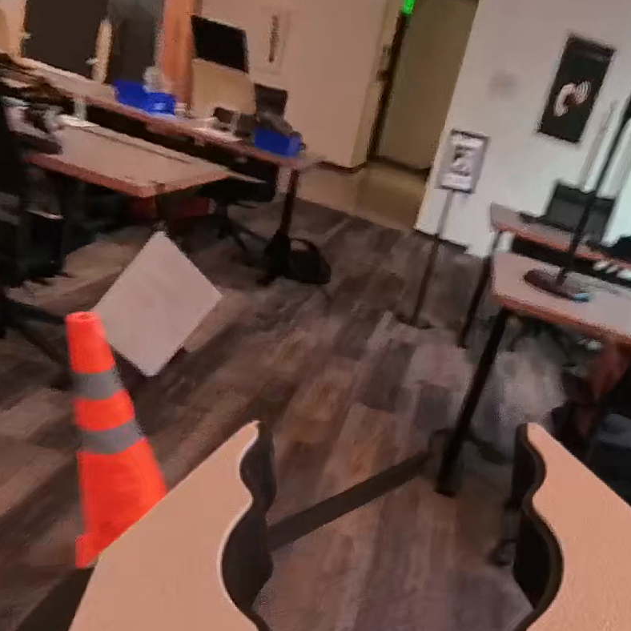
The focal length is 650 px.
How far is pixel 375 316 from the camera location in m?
4.206

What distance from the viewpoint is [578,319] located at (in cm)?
198.7

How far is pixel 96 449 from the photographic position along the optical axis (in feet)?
4.643

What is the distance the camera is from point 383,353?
360.6 centimetres

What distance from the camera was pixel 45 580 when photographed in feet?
5.205

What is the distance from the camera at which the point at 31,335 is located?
8.366 ft

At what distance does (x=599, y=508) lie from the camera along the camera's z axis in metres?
0.095
